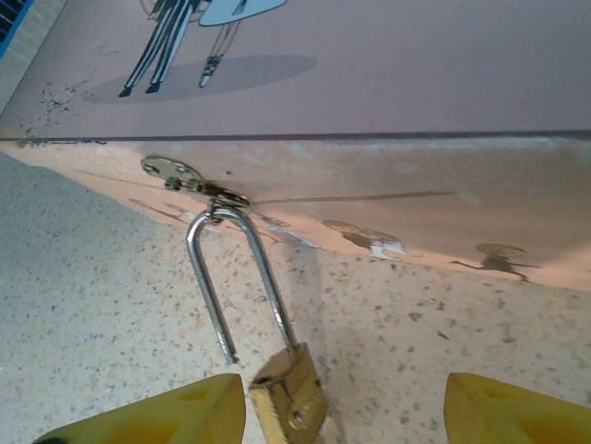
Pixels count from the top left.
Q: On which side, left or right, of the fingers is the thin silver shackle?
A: Left.
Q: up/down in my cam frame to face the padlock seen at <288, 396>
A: Down.
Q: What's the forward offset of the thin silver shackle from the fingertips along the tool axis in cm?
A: Approx. 5 cm.
